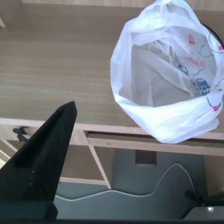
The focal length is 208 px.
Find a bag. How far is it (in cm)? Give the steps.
Pixel: (168, 74)
Edge pixels: (126, 24), (217, 125)
Span in pixels = √((217 - 126)² + (125 - 24)²) = 136 px
Actual span ≈ 29.3 cm
Depth = focal length × actual span / span in pixels = 208 × 29.3 / 136 = 44.8 cm
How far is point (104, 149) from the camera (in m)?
0.74
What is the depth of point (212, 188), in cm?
92.2
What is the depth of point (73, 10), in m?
0.65
